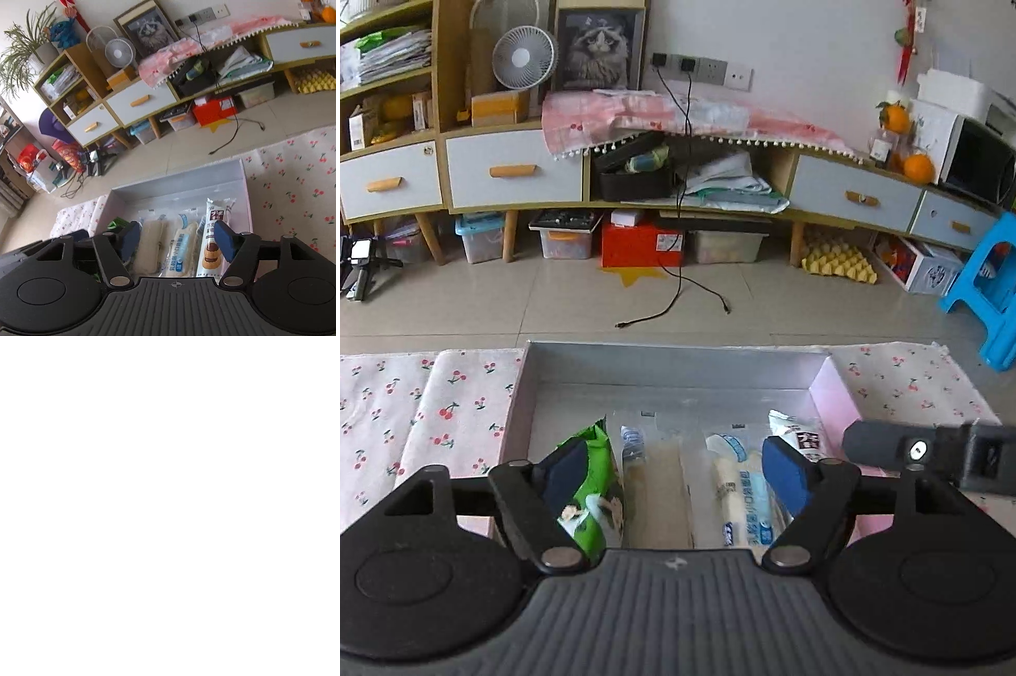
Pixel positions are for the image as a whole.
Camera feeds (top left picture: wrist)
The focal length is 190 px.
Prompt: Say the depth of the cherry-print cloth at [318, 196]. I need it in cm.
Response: Relative to the camera, the cherry-print cloth at [318, 196] sits at a depth of 20.1 cm.

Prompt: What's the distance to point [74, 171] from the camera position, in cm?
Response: From the lens, point [74, 171] is about 157.1 cm away.

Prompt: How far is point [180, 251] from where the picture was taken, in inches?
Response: Point [180, 251] appears at a camera distance of 9.1 in.

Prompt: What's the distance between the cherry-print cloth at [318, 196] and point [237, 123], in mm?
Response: The distance of the cherry-print cloth at [318, 196] from point [237, 123] is about 793 mm.

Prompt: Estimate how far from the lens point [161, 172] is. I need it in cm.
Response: Point [161, 172] appears at a camera distance of 97.6 cm.

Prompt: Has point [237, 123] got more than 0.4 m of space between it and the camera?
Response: yes

